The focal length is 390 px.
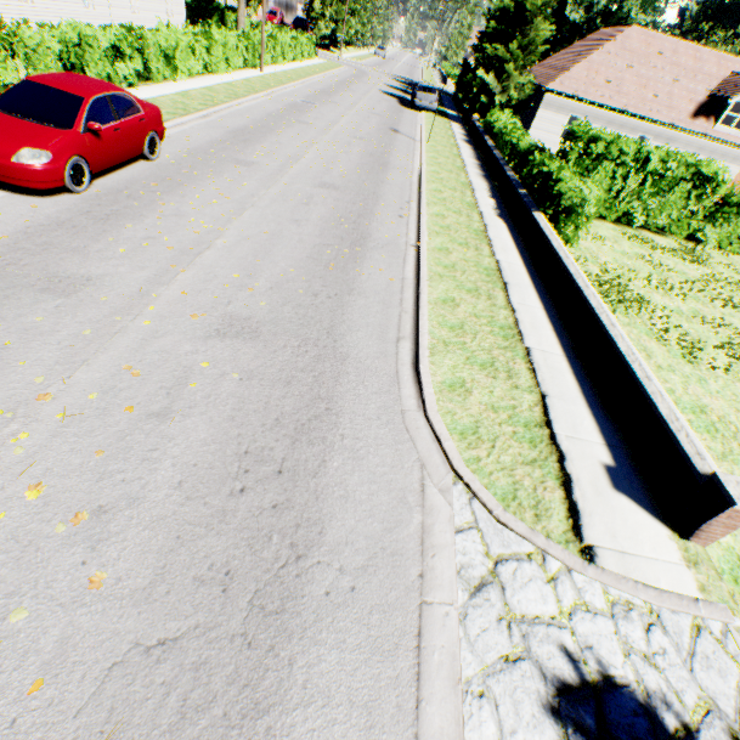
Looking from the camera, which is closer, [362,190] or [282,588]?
[282,588]

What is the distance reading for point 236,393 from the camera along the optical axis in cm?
515

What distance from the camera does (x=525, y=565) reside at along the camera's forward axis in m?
4.21

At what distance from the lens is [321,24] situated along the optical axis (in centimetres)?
4226

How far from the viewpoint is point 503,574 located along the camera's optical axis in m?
4.08

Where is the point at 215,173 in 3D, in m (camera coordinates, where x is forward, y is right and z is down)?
(10.98, -4.34, -5.53)

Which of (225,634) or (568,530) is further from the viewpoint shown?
(568,530)

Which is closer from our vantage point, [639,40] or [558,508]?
[558,508]

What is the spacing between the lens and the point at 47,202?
25.5 feet

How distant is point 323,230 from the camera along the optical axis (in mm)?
9722

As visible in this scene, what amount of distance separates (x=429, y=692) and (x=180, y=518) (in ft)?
8.91

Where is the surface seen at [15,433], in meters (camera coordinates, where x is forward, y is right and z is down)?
(4.04, -3.74, 0.67)

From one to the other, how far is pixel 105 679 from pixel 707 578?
616cm

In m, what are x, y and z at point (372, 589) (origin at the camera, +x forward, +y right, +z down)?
(3.68, 0.02, 2.10)

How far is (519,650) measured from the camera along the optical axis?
11.7ft

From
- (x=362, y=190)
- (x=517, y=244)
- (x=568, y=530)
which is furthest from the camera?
(x=362, y=190)

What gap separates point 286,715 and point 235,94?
2369 cm

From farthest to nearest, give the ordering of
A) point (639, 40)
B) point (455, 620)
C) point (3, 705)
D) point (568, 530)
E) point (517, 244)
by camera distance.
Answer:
point (639, 40) → point (517, 244) → point (568, 530) → point (455, 620) → point (3, 705)

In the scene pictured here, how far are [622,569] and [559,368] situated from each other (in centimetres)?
369

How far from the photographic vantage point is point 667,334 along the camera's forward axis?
966 centimetres

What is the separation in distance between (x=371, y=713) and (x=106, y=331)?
552cm

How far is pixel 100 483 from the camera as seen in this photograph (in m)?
3.85

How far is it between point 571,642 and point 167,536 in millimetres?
3994
